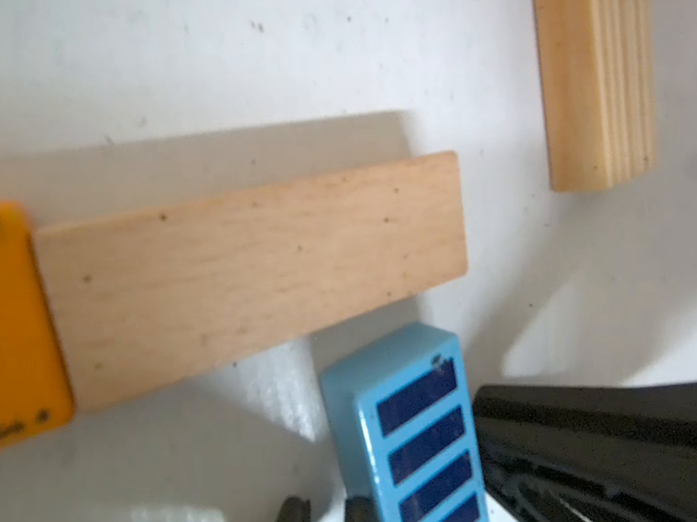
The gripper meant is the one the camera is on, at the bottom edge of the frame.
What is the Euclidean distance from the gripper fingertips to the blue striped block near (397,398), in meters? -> 0.030
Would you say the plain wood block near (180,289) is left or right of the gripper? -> left
